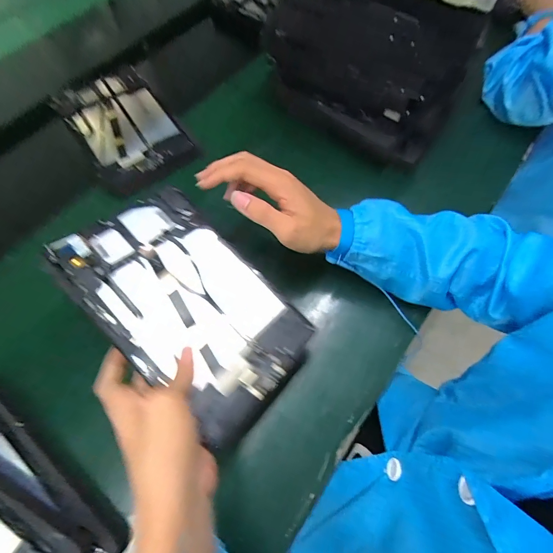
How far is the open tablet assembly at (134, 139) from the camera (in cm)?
52.4
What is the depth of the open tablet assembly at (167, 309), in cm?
32.2
